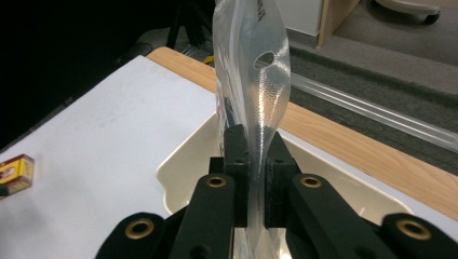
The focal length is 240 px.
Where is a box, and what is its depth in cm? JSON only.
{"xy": [15, 171], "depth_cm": 39.0}
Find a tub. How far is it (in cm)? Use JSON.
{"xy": [189, 157], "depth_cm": 29.4}
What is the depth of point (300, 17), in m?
1.322
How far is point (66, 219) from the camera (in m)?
0.348
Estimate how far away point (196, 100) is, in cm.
44.6
